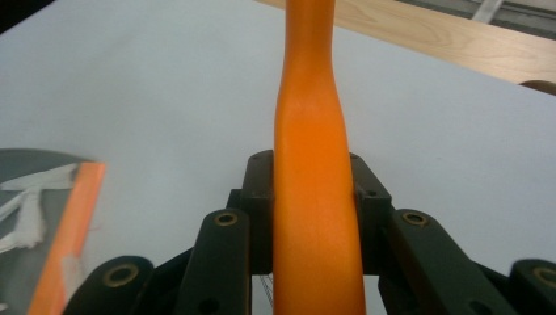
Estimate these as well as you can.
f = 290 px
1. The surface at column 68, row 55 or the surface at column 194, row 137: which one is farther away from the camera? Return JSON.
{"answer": "surface at column 68, row 55"}
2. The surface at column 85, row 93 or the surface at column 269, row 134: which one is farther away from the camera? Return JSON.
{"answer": "surface at column 85, row 93"}
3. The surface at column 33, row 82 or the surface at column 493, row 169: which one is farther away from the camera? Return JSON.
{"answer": "surface at column 33, row 82"}
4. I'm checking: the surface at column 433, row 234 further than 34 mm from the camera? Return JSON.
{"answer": true}
